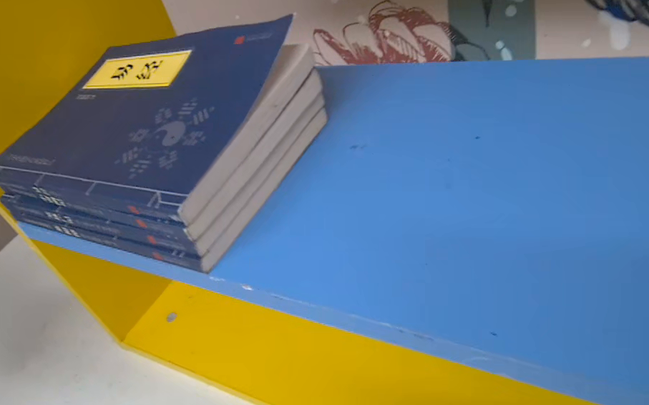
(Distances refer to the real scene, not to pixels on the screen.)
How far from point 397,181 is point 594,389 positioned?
134 millimetres

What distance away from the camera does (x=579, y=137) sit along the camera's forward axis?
0.24 meters

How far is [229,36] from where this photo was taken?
31.0cm

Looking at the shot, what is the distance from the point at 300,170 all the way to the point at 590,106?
0.518 feet

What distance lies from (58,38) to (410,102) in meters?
0.25

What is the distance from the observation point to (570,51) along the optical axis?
1.639ft

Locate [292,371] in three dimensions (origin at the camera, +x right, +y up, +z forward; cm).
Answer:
(-2.4, -11.7, 34.3)

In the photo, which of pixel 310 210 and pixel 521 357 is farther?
pixel 310 210

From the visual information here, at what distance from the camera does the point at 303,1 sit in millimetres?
597

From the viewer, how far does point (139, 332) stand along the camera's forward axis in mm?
419

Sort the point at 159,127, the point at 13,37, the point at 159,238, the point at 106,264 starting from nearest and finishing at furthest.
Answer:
the point at 159,238
the point at 159,127
the point at 13,37
the point at 106,264

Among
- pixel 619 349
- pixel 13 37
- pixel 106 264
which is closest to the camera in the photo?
pixel 619 349

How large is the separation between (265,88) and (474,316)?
160 millimetres

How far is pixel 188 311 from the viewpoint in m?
0.42

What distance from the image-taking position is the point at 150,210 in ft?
0.76

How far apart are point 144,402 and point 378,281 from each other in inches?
10.44

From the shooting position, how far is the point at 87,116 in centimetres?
32.5

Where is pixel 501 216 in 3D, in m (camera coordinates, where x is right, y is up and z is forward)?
(0.080, -0.007, 0.217)

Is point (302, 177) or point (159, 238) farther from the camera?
point (302, 177)

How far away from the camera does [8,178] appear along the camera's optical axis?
0.30 meters

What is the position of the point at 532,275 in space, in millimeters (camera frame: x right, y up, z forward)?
(82, -28, 188)

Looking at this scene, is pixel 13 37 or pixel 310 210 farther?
pixel 13 37

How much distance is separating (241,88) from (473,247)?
0.476ft
